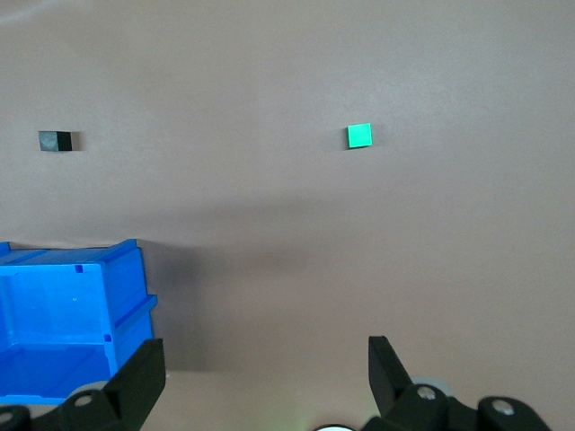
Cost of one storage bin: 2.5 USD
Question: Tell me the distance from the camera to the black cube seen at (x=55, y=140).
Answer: 61.7 cm

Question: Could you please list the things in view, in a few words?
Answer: Two small cubes, a blue bin, black gripper fingers

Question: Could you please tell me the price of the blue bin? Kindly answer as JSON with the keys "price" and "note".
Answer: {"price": null, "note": "The photo can't show the price of the blue bin."}

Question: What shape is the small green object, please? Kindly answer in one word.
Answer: Cube

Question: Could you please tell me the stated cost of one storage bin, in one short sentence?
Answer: One storage bin costs 2.5 USD.

